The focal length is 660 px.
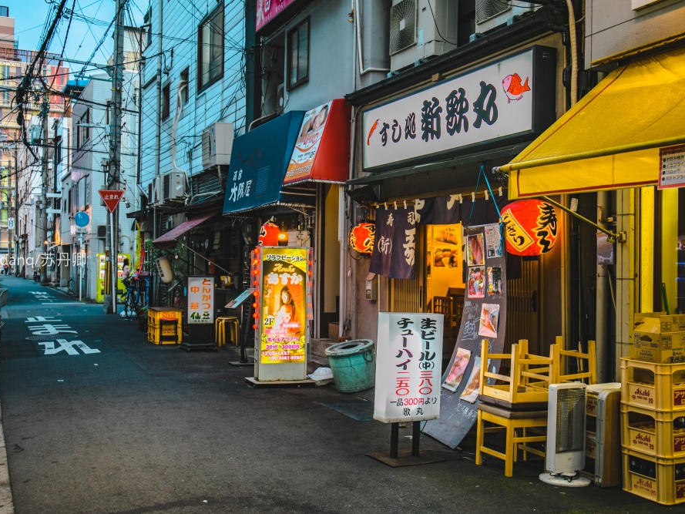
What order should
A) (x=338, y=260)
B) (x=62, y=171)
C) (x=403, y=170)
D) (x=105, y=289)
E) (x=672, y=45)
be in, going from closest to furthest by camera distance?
(x=672, y=45) → (x=403, y=170) → (x=338, y=260) → (x=105, y=289) → (x=62, y=171)

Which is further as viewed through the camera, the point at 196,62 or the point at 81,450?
the point at 196,62

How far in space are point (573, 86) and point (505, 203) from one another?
169 centimetres

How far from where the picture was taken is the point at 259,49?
17947mm

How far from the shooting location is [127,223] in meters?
34.7

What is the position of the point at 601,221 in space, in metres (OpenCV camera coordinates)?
(2.95, -0.40, 7.62)

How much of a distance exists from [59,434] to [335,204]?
8372mm

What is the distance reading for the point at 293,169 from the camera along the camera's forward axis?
1373 centimetres

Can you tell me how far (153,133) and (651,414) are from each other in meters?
24.4

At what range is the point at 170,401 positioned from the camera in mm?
10227

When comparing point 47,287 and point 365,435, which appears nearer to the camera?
point 365,435

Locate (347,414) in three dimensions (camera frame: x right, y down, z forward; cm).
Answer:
(7, 229, 964)

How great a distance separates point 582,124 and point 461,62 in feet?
11.9

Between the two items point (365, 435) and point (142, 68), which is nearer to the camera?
point (365, 435)

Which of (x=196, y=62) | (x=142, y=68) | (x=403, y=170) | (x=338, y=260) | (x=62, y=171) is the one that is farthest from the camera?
(x=62, y=171)

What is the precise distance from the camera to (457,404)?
818 centimetres

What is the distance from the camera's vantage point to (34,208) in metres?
76.3

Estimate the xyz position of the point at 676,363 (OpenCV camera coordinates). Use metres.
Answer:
(3.10, 0.98, 6.21)

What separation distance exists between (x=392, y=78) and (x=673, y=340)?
702 centimetres

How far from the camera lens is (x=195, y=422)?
8911 millimetres

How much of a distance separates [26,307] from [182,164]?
38.2ft

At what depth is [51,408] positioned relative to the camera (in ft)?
31.6

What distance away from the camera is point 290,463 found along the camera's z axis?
715 cm
